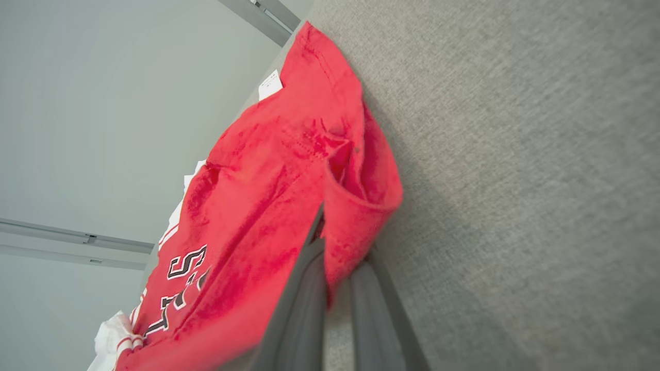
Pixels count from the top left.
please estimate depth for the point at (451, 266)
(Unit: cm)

9.5 centimeters.

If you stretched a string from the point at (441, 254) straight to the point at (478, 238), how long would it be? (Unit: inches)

0.6 inches.

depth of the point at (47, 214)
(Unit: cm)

82.3 centimeters.

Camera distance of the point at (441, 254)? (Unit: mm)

98 millimeters.

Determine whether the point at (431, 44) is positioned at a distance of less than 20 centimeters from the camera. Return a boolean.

True

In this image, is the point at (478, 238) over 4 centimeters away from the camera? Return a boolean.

True

